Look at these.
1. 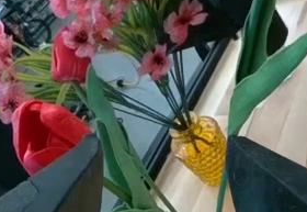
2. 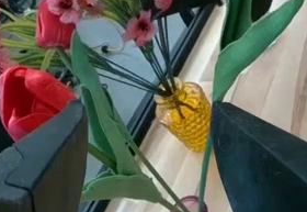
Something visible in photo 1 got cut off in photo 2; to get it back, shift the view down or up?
up

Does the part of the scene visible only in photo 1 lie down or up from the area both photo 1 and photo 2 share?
up

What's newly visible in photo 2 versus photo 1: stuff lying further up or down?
down

